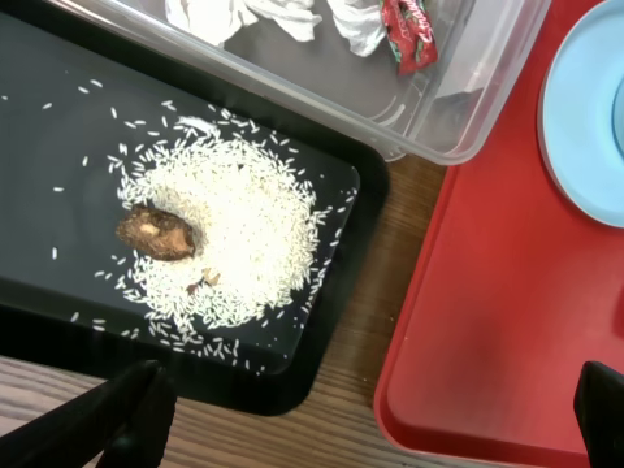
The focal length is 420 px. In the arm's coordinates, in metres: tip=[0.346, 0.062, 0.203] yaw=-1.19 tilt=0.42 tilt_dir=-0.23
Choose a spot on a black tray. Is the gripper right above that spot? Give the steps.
Black tray: at (24, 299)
Where the gripper would land: (298, 249)
Offset right in the image ~ -0.168 m
Offset up in the image ~ -0.027 m
Image right, in the arm's axes = (cos(yaw), sin(yaw)) = (cos(-1.19), sin(-1.19)) = (0.372, -0.928)
Image up, in the arm's axes = (-sin(yaw), cos(yaw)) = (0.928, 0.372)
Move = offset right * image right + offset up * image up = -0.168 * (0.372, -0.928) + (-0.027) * (0.928, 0.372) = (-0.088, 0.146) m
Target = tip + move = (0.346, 0.062) + (-0.088, 0.146) = (0.258, 0.208) m
Length of the move = sqrt((-0.088)**2 + 0.146**2) = 0.170 m
Lined up (within 0.02 m)? 0.170 >= 0.02, so no
